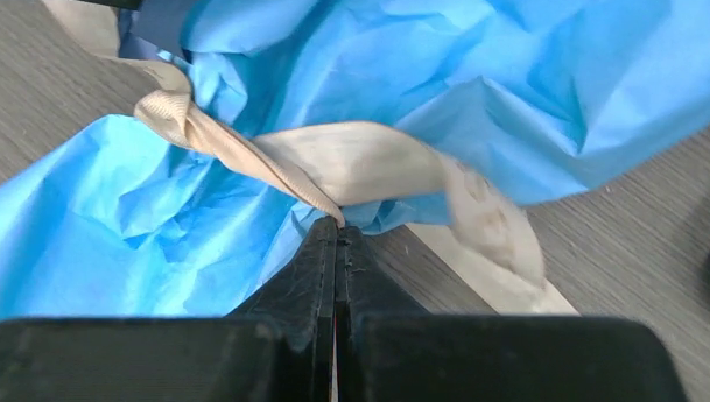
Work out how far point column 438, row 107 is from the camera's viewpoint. About 0.165m.
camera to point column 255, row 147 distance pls About 0.150m.
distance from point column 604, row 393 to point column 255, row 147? About 0.129m.
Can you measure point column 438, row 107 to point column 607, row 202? About 0.102m.
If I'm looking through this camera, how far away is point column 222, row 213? About 0.188m.
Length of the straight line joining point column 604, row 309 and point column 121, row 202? About 0.200m.
